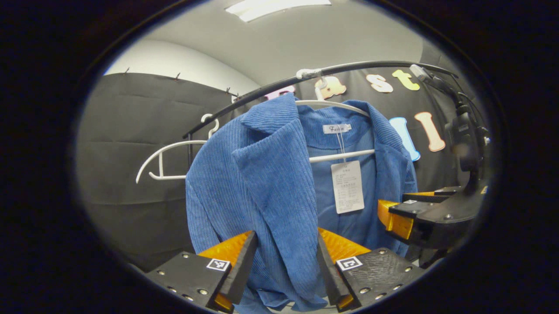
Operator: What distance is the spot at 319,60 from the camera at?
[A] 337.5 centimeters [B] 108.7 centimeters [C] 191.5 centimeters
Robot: [C]
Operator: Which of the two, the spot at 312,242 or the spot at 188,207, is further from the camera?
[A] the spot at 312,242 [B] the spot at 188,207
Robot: [B]
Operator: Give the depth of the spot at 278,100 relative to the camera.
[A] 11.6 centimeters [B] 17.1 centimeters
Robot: [B]
